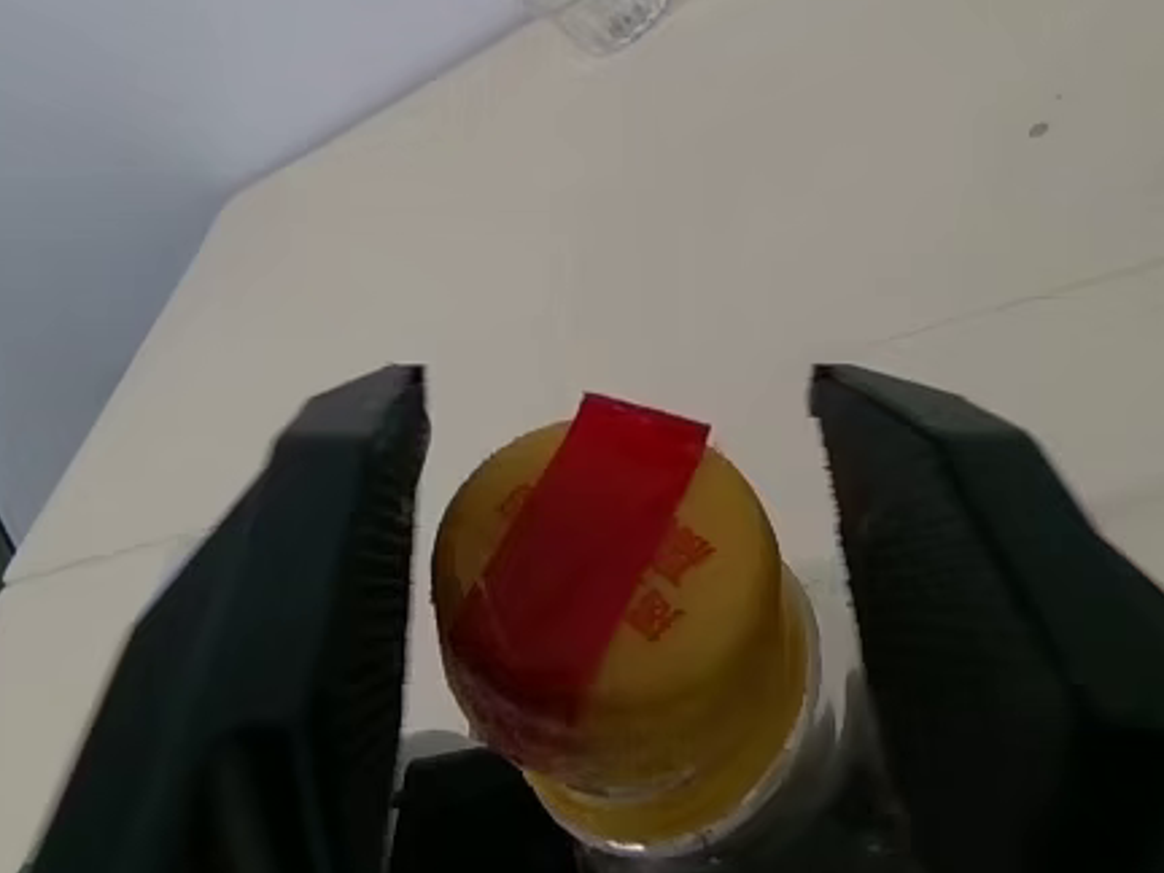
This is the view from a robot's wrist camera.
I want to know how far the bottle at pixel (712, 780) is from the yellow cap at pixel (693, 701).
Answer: That's roughly 1.1 cm.
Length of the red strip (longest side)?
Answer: About 2.5 cm.
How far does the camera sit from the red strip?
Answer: It's about 7.7 cm away.
